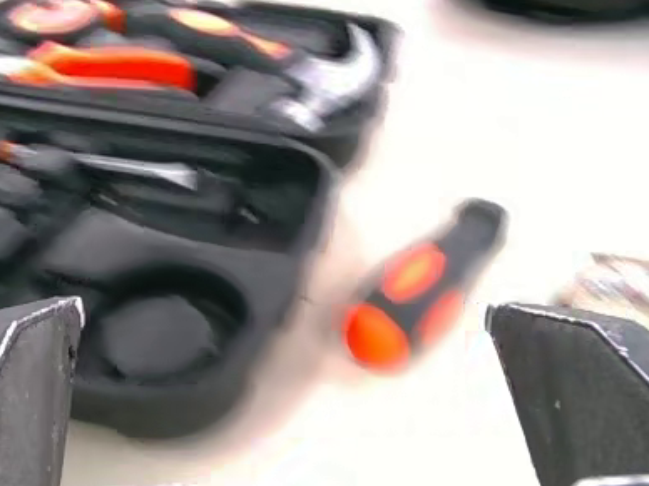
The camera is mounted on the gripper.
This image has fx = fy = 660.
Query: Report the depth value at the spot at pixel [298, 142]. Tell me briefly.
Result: Close to 26.0 cm.
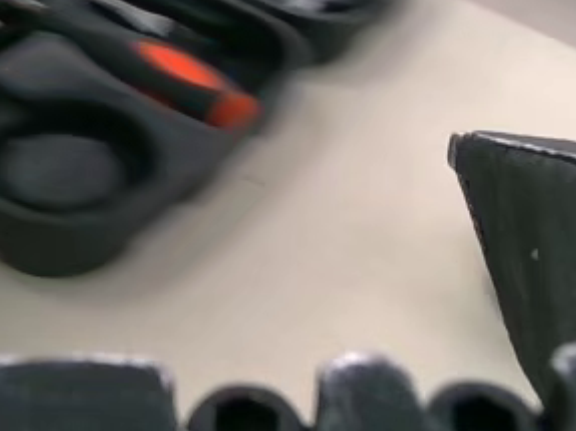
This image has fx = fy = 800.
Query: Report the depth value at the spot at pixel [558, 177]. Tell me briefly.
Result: Close to 8.5 cm.
